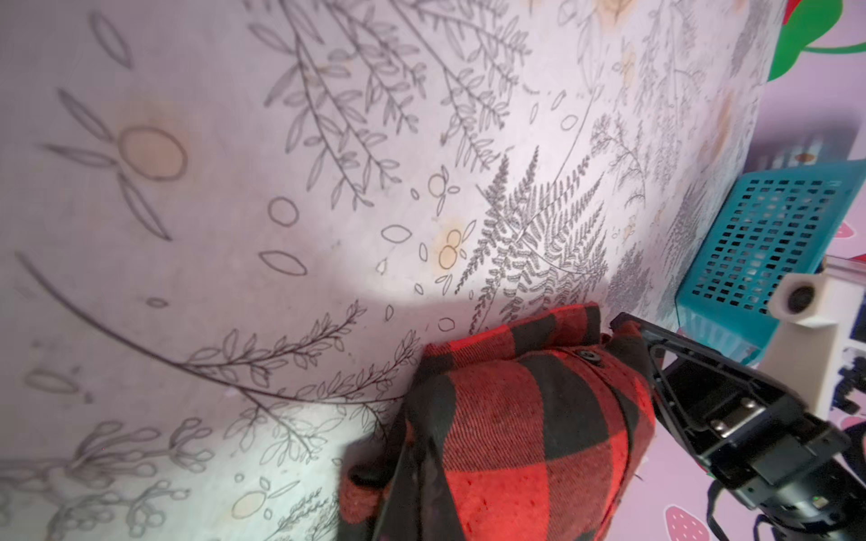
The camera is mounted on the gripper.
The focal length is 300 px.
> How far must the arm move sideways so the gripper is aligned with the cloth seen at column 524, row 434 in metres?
Right by 0.037 metres
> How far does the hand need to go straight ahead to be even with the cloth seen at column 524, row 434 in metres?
Roughly 0.011 metres
